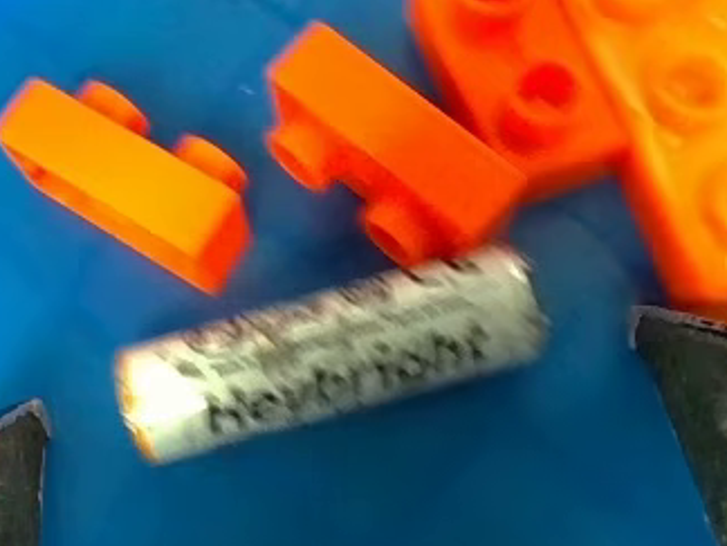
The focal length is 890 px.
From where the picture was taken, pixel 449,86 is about 4.6 inches away.
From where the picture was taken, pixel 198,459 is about 4.3 inches away.
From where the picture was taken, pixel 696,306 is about 4.1 inches away.
